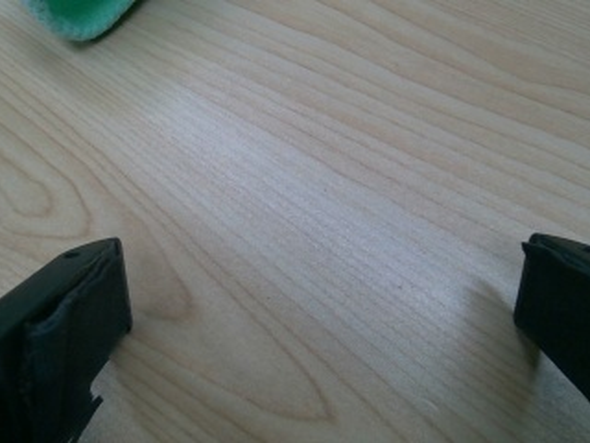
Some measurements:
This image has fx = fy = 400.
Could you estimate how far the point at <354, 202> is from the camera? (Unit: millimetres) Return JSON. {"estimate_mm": 114}
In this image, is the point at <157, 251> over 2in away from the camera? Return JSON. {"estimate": true}
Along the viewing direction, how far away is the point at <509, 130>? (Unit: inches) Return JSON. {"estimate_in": 5.0}
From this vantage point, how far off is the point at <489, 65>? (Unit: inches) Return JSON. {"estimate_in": 5.5}
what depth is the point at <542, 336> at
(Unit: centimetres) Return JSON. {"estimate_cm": 8.2}
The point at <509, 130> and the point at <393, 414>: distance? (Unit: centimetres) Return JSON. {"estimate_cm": 9.3}
